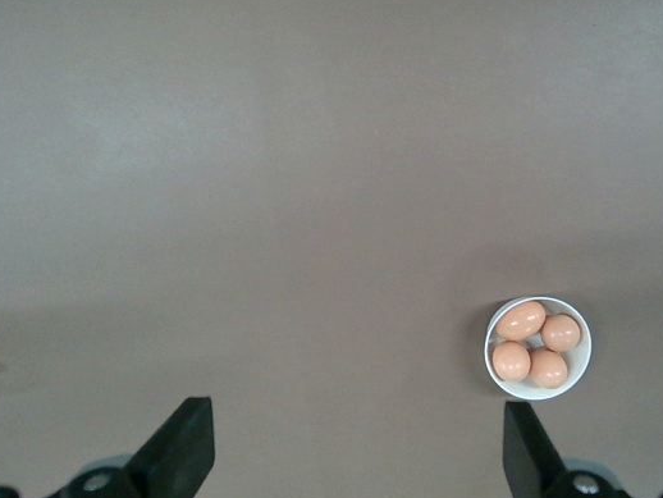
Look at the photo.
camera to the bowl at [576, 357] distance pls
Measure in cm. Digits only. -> 55.3
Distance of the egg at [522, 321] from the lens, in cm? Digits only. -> 54.4
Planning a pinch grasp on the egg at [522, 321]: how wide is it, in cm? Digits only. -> 3.5
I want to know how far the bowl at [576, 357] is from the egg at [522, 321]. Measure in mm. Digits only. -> 76
